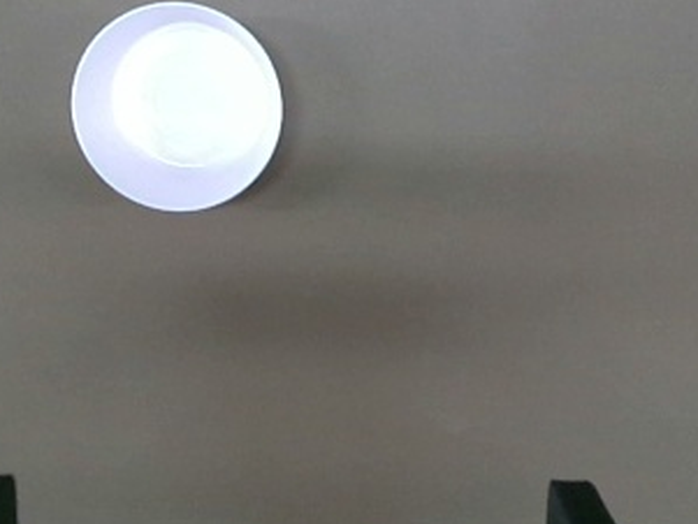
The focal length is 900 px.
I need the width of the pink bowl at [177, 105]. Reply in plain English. The physical width of the pink bowl at [177, 105] comes out to 127 mm.
